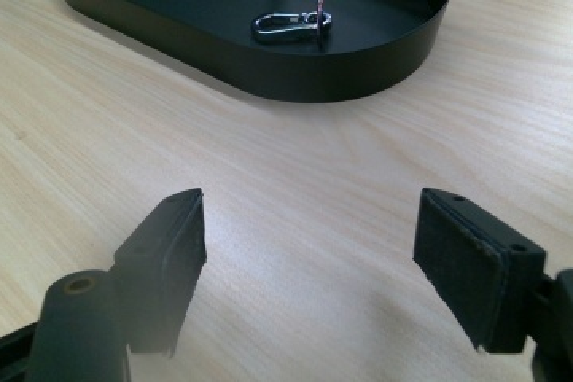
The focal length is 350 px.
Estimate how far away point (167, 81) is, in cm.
19.7
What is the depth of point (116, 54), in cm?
21.4
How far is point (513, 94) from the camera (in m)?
0.178
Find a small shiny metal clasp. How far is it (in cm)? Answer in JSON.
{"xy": [276, 27], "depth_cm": 21.5}
